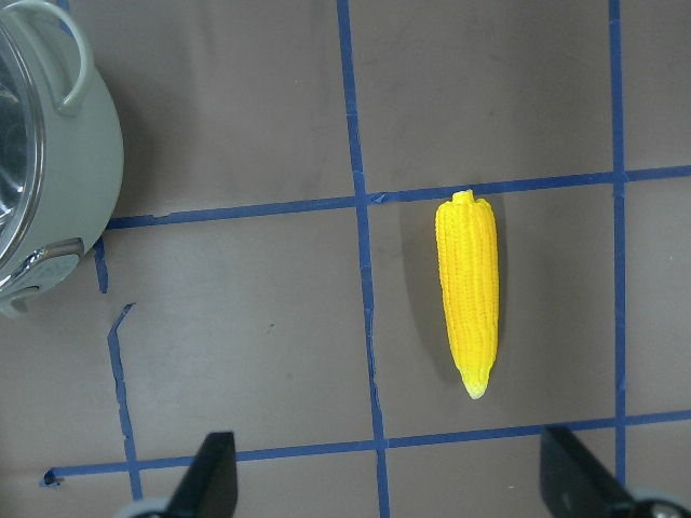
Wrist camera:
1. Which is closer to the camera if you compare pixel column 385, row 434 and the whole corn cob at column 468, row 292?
whole corn cob at column 468, row 292
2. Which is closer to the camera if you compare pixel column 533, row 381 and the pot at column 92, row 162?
pot at column 92, row 162
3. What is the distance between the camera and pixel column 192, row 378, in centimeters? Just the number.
48.3
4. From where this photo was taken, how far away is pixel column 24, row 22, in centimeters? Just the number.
31.9
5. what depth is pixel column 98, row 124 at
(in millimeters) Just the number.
369
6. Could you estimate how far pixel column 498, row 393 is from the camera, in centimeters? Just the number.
48.7
